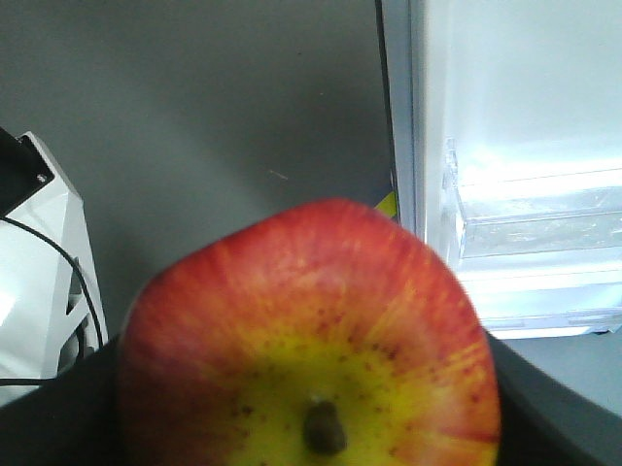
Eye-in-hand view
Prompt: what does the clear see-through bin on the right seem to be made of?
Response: it looks like clear plastic.

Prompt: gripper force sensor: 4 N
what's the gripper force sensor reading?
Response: it's reading 4 N.

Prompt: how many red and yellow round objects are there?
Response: there's one.

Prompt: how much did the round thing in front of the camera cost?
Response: i can't tell its price from a photo.

Prompt: How far from the camera would you say the spot at (39, 273) is?
Response: Around 51.8 centimetres

Prompt: Camera-to-point at (376, 240) range?
Response: Around 8.5 centimetres

